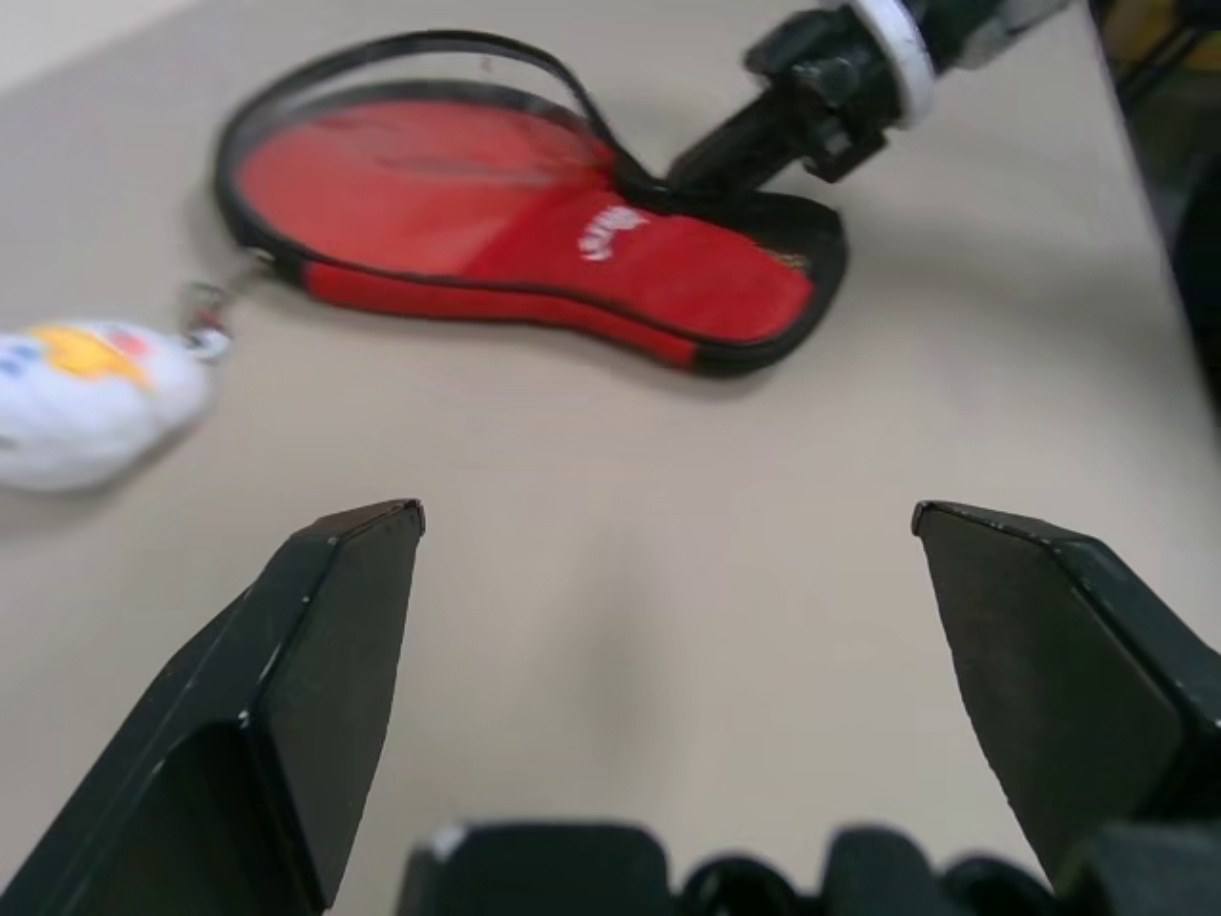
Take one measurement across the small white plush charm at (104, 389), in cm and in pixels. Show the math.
Actual span ~ 4.5 cm
Edge pixels: (104, 323), (104, 481)
Span in the image = 481 - 323 = 158 px
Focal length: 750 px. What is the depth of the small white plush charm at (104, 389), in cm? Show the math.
Depth = focal length * actual span / span in the image = 750 * 4.5 / 158 = 21.4 cm
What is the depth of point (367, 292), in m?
0.264
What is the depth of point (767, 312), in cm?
26.2
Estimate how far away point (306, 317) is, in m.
0.263
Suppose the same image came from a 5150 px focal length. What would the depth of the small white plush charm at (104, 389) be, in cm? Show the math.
Depth = focal length * actual span / span in the image = 5150 * 4.5 / 158 = 146.7 cm
